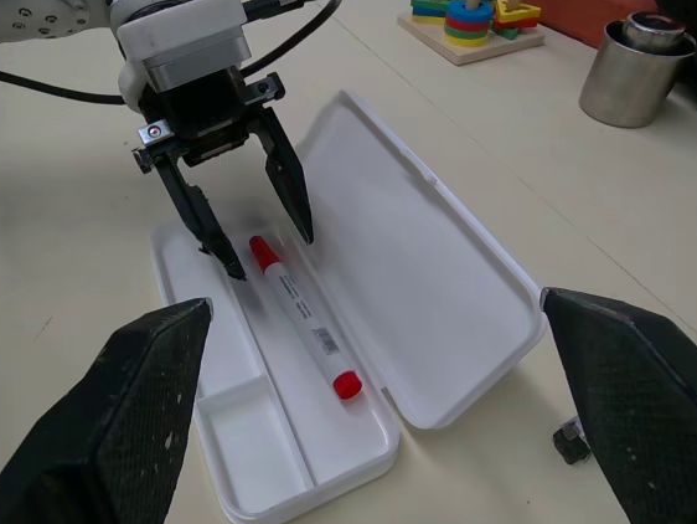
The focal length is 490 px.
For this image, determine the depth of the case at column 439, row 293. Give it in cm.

23.0

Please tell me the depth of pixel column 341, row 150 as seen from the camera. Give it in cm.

29.1

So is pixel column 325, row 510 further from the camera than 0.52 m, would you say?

No

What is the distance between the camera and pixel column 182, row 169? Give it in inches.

14.4

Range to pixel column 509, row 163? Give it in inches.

15.7

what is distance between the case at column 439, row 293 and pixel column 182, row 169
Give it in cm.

23.1

